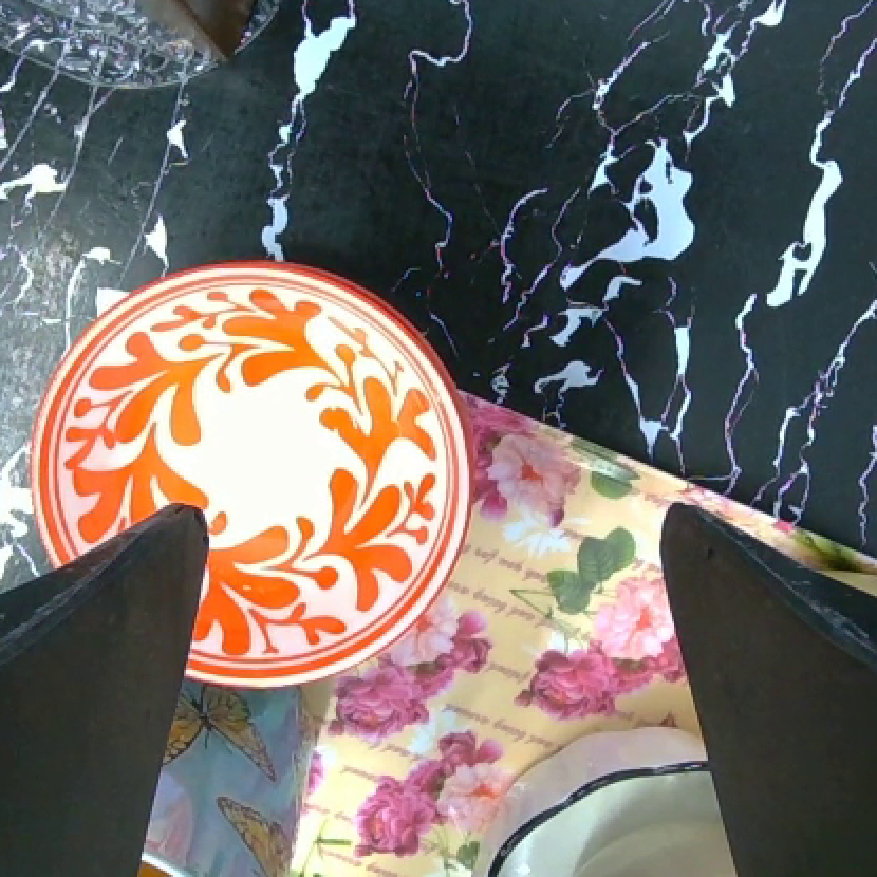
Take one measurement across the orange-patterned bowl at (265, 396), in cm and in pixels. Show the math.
Physical size ≈ 11.5 cm
Edges: (92, 325), (425, 606)
Size in pixels = √((425 − 92)² + (606 − 325)²) = 436 px
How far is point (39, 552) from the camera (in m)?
0.29
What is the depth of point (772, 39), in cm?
27.5
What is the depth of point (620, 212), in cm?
28.2
